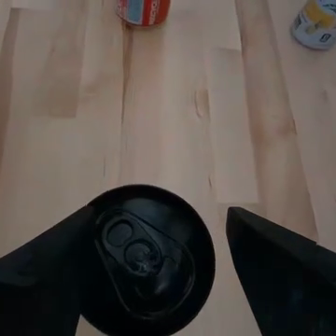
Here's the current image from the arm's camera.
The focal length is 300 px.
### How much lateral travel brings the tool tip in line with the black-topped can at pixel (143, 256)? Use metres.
Estimate: 0.009 m to the left.

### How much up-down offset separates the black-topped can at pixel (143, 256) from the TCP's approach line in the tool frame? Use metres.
You need 0.010 m down.

